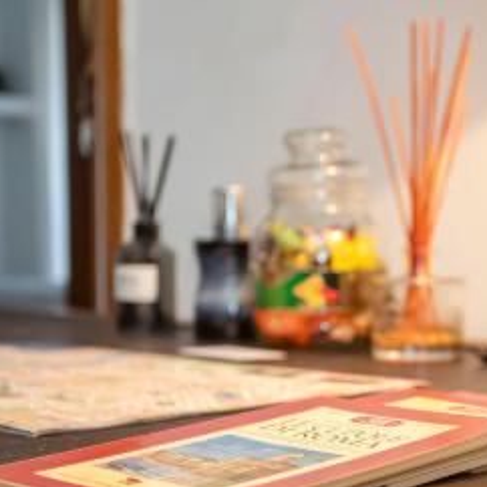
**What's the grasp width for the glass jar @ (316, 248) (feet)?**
Approx. 0.3 feet.

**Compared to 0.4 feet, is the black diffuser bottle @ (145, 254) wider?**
No.

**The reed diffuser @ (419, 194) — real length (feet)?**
Approx. 0.9 feet.

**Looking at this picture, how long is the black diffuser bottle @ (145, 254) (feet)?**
Approx. 0.6 feet.

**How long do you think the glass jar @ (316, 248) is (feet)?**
Approx. 0.6 feet.

